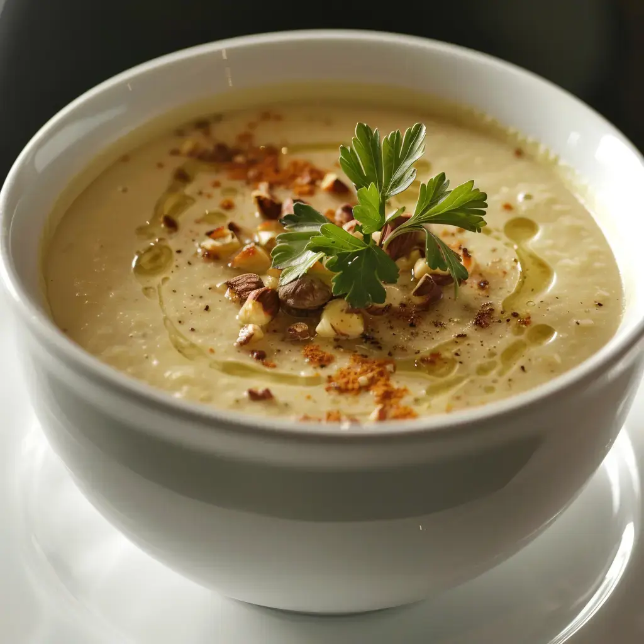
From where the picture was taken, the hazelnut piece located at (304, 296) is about 28.8 centimetres away.
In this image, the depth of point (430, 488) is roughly 24.0 centimetres.
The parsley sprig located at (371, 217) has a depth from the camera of 28.7 centimetres.
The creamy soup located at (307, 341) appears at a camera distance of 28.4 centimetres.
